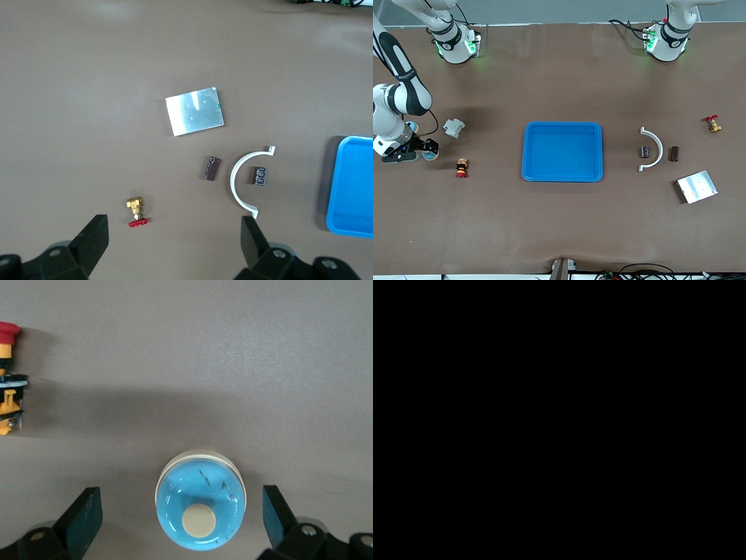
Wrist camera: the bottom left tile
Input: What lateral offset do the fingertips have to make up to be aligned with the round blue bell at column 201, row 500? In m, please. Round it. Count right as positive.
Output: 0.01
